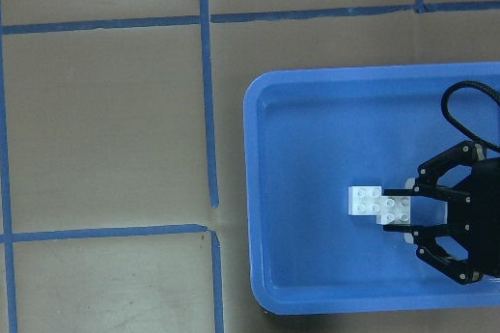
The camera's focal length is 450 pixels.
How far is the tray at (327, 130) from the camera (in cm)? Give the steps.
Physical size ≈ 26.4 cm
Opposite edges: (388, 67), (397, 309)
Size in the image = √((397 - 388)² + (309 - 67)²) = 242 px
Depth = focal length · physical size / size in the image = 450 · 26.4 / 242 = 49.1 cm
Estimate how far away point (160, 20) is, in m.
0.521
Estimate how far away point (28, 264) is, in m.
0.526
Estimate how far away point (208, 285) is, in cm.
52.4
